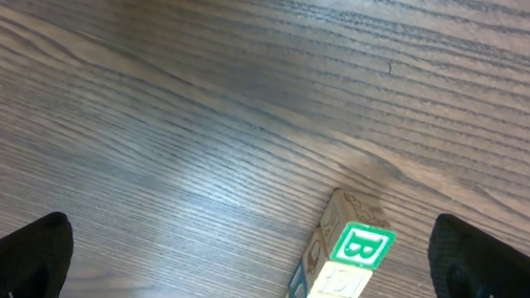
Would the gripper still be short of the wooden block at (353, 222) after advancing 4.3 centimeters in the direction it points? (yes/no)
Yes

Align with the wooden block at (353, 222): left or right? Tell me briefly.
Right, that's it.

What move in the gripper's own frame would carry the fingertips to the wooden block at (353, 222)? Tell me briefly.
You'd move 5.9 centimeters right, 6.3 centimeters down and 6.9 centimeters forward.

